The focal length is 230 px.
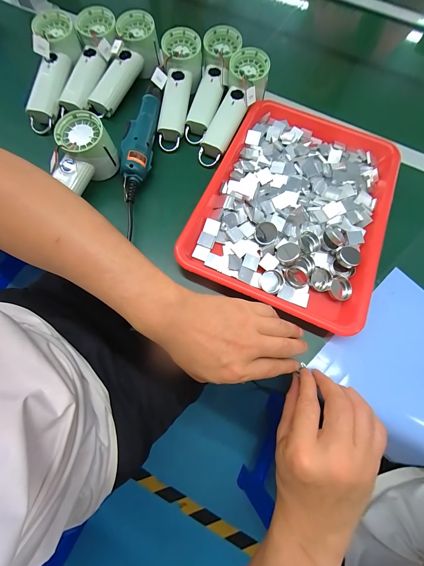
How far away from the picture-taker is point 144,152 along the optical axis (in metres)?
0.329

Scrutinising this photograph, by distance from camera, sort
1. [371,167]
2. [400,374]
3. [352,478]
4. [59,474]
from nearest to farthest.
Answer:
[352,478] < [59,474] < [400,374] < [371,167]

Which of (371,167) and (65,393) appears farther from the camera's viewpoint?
(371,167)

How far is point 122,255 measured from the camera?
8.60 inches

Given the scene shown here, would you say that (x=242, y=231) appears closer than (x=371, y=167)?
Yes

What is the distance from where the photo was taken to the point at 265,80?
0.363m

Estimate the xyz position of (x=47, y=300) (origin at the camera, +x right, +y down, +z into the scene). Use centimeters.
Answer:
(-30.7, 3.3, 42.1)

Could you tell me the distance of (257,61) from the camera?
0.361 m

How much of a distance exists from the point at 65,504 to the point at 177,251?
37.0 centimetres

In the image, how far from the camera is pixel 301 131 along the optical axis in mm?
375

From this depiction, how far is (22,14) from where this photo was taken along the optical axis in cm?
46.1

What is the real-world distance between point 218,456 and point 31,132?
1.128 m

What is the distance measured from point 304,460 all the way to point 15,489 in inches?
10.47

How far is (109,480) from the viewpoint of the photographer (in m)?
0.358

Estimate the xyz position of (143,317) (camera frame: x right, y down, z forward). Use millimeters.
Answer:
(-65, 33, 215)

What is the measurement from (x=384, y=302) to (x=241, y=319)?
0.749 ft

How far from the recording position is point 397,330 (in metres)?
0.310

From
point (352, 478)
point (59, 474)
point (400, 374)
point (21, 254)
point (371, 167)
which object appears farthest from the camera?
point (371, 167)

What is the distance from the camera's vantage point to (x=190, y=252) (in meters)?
0.304

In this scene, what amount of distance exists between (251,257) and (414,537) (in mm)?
440

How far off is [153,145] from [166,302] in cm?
28.2

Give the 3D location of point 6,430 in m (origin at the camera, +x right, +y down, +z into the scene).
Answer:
(-0.213, 0.152, 0.234)
